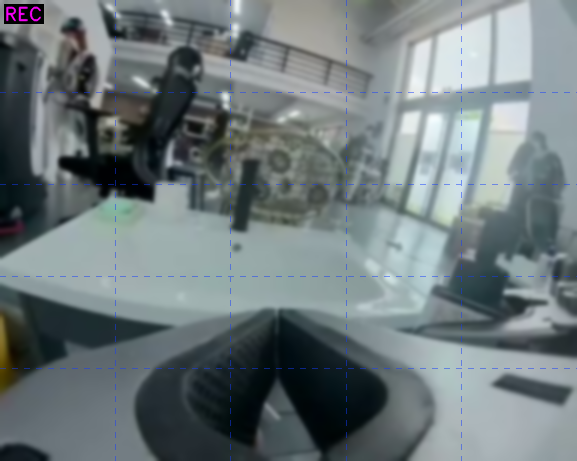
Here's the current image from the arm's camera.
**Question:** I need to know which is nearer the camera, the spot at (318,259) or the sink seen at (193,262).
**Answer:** The sink seen at (193,262).

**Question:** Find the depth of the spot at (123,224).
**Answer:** Around 0.45 m.

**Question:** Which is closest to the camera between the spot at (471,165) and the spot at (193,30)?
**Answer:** The spot at (471,165).

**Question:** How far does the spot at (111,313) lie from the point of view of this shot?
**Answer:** Around 0.26 m.

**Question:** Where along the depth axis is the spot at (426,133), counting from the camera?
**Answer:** Around 4.52 m.

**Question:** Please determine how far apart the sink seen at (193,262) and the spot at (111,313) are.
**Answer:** Around 0.16 m.

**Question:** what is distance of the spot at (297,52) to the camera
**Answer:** Around 4.98 m.

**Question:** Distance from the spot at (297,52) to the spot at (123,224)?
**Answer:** Around 6.28 m.

